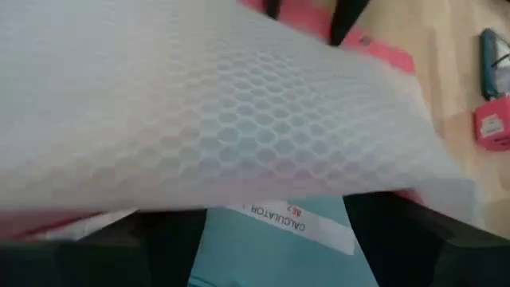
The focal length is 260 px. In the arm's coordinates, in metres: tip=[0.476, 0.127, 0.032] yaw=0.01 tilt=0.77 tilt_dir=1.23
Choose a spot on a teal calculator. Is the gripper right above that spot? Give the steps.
Teal calculator: pixel (274, 231)
Going straight down, the gripper lands at: (248, 199)
Offset right in the picture ≈ 0.016 m
Offset up in the picture ≈ -0.016 m
Picture right, in the arm's axes = (cos(yaw), sin(yaw)) = (cos(0.01), sin(0.01)) = (1.000, 0.010)
Picture up, in the arm's axes = (-sin(yaw), cos(yaw)) = (-0.010, 1.000)
Move = offset right × picture right + offset up × picture up = 0.016 × (1.000, 0.010) + (-0.016) × (-0.010, 1.000) = (0.016, -0.016) m
Target = tip + move = (0.476, 0.127) + (0.016, -0.016) = (0.492, 0.111) m
Length of the move = √(0.016² + (-0.016)²) = 0.023 m
Lined up (within 0.02 m)? 0.023 ≥ 0.02, so no
